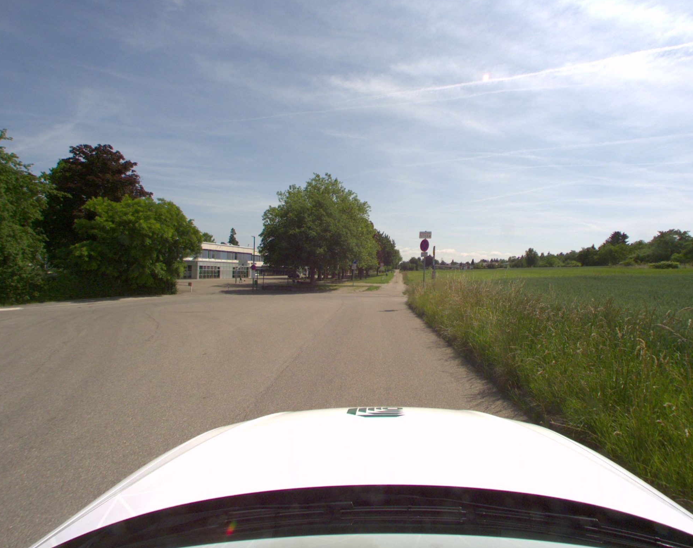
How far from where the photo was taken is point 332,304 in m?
20.2

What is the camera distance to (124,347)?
8.23 m

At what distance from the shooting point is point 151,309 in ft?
66.7

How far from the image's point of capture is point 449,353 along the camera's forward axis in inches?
258

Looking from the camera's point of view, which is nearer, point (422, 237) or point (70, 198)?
point (422, 237)

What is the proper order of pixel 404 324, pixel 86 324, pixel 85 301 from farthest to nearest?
pixel 85 301 → pixel 86 324 → pixel 404 324

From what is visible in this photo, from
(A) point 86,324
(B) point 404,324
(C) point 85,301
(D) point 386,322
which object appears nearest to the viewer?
(B) point 404,324

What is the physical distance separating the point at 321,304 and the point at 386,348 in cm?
1316

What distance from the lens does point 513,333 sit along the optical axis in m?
4.76

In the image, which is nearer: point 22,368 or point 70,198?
point 22,368

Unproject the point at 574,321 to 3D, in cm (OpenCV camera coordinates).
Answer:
(331, 67, 470)

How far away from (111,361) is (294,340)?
144 inches

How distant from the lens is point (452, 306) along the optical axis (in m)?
8.12

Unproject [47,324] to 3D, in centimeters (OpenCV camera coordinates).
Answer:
(-1131, 191, 1387)

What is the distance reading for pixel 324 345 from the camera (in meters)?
7.88

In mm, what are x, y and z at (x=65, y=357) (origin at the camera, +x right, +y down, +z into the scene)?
(-5753, 1707, 7482)

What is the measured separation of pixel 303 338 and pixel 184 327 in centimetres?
520

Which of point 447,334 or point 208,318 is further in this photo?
point 208,318

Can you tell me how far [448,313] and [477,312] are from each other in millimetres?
2346

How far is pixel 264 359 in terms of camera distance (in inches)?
265

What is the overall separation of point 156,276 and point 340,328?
2944 cm

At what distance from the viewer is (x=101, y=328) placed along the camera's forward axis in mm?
12115

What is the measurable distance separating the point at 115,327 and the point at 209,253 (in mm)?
72972
